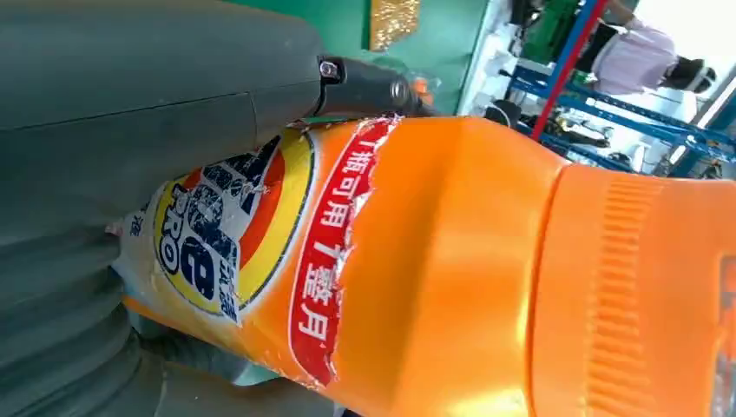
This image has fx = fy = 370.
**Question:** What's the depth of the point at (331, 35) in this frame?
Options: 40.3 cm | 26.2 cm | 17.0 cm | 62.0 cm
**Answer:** 40.3 cm

